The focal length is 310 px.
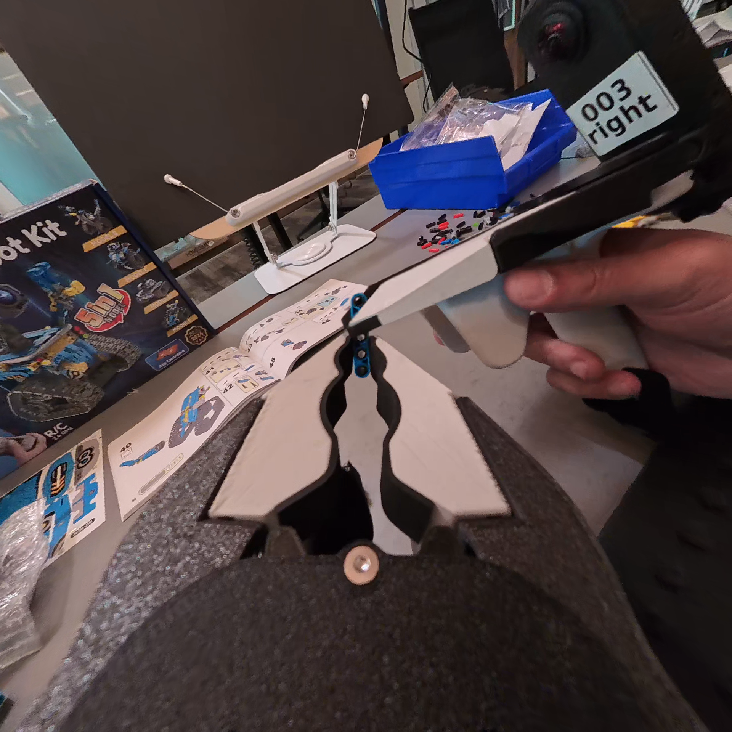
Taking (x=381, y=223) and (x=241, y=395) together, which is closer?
(x=241, y=395)

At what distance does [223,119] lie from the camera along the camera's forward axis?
1.324 ft

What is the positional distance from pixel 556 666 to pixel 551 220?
12.1cm

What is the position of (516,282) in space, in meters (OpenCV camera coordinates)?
(0.061, -0.034, 0.124)

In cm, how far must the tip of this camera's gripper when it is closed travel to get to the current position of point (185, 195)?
41.2

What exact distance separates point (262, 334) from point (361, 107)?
0.366 meters

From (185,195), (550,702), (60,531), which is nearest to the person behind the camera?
(550,702)

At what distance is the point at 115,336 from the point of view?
1.302 ft

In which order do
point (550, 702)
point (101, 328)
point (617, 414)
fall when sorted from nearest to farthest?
1. point (550, 702)
2. point (617, 414)
3. point (101, 328)

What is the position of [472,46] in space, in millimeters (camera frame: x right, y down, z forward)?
(458, -1366, 1314)

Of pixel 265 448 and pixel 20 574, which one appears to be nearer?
pixel 265 448

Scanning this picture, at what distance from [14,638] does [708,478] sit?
42.7 centimetres

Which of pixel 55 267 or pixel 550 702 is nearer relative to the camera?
pixel 550 702

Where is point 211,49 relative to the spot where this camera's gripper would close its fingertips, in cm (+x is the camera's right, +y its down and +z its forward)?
(-19.5, -38.4, 23.4)

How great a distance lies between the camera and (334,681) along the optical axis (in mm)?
40

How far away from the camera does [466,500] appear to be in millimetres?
66

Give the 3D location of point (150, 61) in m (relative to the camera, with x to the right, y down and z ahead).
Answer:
(-0.261, -0.368, 0.372)

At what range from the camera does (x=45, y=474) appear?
1.178ft

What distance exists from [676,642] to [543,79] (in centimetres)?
25.1

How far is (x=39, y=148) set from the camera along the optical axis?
273.0 cm

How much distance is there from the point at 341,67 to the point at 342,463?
1.753ft

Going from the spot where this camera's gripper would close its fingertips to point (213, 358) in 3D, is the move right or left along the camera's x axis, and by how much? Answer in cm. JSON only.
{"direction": "left", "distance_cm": 19.7}

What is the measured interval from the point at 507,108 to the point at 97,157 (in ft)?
2.007

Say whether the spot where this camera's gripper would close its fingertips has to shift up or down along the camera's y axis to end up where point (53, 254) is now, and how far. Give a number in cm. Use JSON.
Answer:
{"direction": "up", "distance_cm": 10.5}

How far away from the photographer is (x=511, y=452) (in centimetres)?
7.7

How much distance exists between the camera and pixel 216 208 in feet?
1.387

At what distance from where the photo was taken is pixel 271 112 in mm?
417
